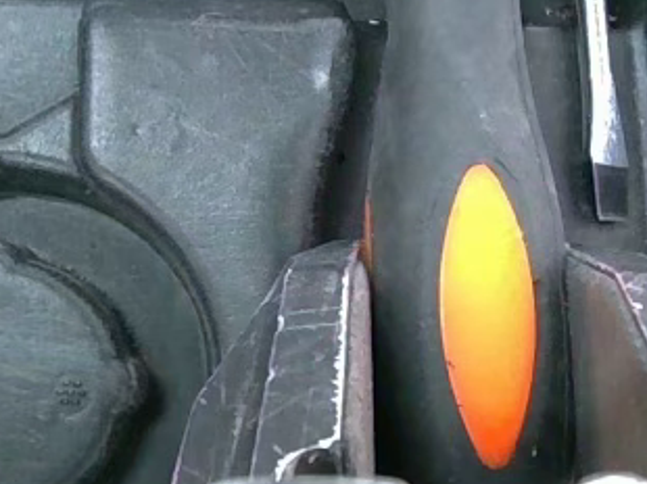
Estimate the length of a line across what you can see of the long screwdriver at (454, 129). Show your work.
Actual span ≈ 2.0 cm
Edges: (373, 133), (536, 126)
Span in pixels = √((536 - 373)² + (133 - 126)²) = 163 px
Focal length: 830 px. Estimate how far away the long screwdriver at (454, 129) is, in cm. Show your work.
Depth = focal length × actual span / span in pixels = 830 × 2.0 / 163 = 10.2 cm
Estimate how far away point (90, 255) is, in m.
0.10
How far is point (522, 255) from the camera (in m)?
0.10
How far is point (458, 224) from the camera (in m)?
0.10
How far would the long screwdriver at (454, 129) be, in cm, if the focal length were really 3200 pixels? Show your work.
Depth = focal length × actual span / span in pixels = 3200 × 2.0 / 163 = 39.3 cm
